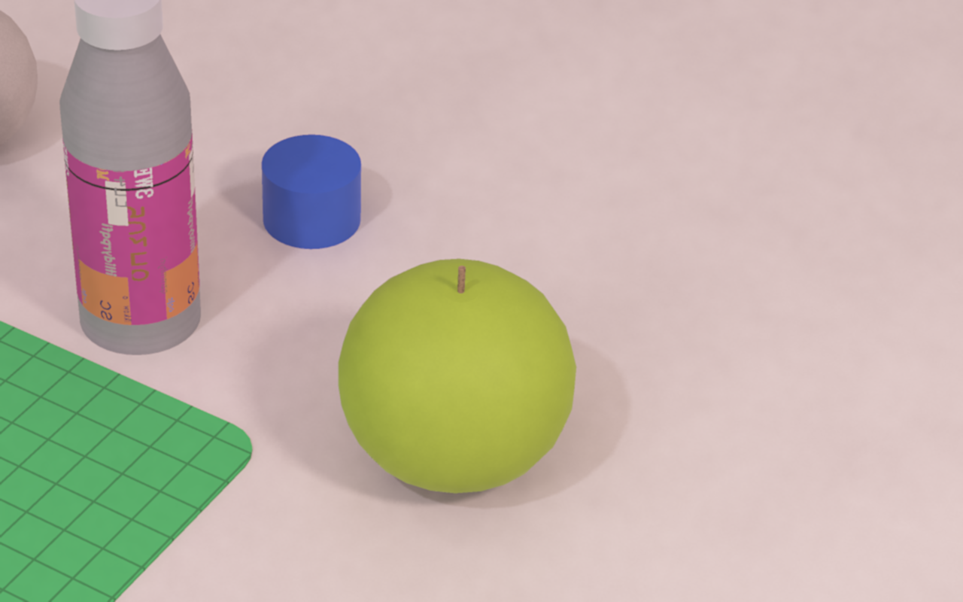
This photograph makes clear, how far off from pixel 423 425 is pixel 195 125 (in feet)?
0.866

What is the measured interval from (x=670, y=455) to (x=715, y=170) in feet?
0.588

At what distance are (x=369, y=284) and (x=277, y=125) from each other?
115mm

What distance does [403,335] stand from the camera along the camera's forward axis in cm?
76.8

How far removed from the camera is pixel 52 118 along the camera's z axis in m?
0.977

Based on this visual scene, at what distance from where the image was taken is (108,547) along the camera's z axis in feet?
2.567

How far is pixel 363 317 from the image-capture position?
785 millimetres

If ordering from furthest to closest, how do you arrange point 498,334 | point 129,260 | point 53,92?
point 53,92
point 129,260
point 498,334

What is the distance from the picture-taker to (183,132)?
0.813 m

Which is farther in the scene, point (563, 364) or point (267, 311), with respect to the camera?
point (267, 311)

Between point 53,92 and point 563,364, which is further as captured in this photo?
point 53,92

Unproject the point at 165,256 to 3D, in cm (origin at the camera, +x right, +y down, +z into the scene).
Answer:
(-11.6, -1.6, 83.7)

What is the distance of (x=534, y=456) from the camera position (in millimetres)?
786

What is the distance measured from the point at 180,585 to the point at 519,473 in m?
0.123

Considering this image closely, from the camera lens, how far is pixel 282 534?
79.2 centimetres

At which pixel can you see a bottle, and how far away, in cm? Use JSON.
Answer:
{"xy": [130, 180], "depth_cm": 80.9}

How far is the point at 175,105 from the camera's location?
80.5 centimetres

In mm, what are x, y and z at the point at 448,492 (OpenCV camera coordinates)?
(-12, 67, 800)
